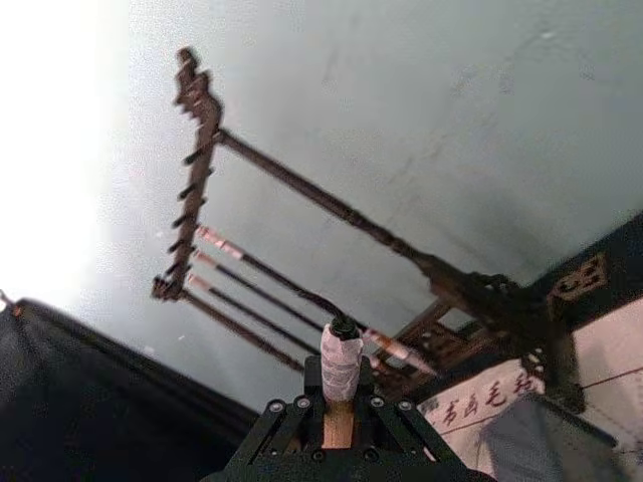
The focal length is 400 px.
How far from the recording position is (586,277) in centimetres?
33.5

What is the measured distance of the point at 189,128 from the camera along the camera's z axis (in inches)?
18.19

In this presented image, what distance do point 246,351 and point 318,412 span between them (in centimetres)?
69.7

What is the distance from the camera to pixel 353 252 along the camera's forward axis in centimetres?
49.6

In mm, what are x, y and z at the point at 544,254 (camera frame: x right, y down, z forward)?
(225, 13, 393)

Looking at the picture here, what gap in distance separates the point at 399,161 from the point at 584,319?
20.8 cm

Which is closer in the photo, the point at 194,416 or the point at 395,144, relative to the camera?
the point at 395,144

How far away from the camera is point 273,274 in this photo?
368mm

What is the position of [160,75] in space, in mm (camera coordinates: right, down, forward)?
(-172, -179, 425)

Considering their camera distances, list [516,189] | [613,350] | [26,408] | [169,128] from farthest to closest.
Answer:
[26,408], [169,128], [516,189], [613,350]

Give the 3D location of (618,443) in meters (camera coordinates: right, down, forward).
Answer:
(0.176, 0.119, 0.231)

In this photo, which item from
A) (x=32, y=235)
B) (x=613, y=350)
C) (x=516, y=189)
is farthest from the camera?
(x=32, y=235)

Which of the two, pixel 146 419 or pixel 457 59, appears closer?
pixel 457 59

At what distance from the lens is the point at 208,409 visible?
1016 millimetres

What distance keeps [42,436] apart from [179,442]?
0.298m

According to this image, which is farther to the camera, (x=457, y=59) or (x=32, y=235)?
(x=32, y=235)

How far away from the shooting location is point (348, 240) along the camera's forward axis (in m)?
0.486

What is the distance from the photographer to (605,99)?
28.7 cm

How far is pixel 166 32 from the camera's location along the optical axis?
0.385 m

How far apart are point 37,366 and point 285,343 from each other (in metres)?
0.680

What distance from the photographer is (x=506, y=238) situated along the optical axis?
397 mm

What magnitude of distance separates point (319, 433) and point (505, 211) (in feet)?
1.008

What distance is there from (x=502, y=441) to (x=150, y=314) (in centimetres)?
79.1
